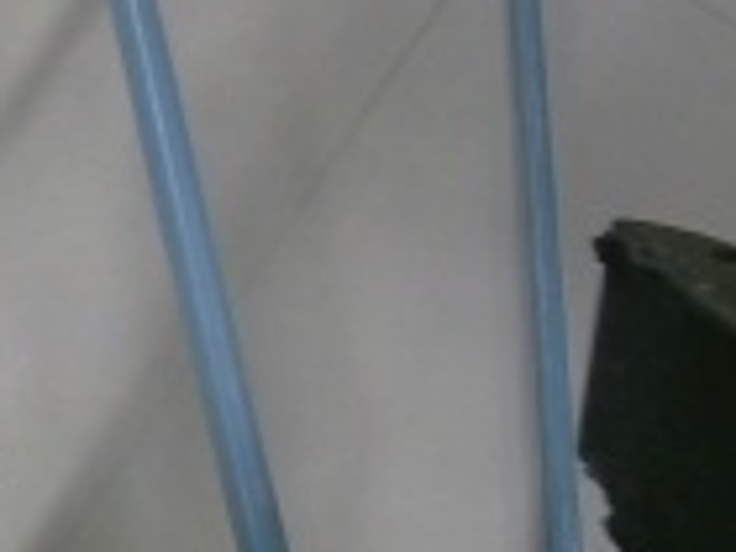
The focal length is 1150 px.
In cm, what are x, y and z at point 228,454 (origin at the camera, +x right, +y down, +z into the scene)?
(-1.8, 2.3, 14.6)

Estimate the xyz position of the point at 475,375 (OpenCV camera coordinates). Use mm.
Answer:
(15, 14, 163)

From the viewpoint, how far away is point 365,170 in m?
0.17

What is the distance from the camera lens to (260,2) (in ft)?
0.60

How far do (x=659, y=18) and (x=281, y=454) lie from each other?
0.11 m

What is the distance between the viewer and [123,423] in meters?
0.14

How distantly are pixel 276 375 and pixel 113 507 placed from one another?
1.15 inches

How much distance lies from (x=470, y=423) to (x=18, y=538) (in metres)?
0.06

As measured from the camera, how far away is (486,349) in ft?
0.54

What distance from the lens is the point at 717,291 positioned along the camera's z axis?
0.10m

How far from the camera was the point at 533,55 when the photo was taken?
0.20 metres

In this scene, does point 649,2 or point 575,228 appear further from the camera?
point 649,2

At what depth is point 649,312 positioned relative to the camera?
0.352 feet

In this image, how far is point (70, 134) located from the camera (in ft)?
0.53

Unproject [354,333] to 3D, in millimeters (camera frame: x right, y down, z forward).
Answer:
(-2, 8, 161)

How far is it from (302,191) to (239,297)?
0.067 ft

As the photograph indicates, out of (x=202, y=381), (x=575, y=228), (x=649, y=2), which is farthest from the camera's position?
(x=649, y=2)

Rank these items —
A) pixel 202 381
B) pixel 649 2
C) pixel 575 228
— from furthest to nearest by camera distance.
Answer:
pixel 649 2 → pixel 575 228 → pixel 202 381

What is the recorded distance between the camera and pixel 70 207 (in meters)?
0.16

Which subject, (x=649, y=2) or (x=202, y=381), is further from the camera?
(x=649, y=2)

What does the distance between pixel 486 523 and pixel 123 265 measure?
0.197 feet

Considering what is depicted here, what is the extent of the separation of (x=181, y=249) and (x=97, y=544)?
44 mm
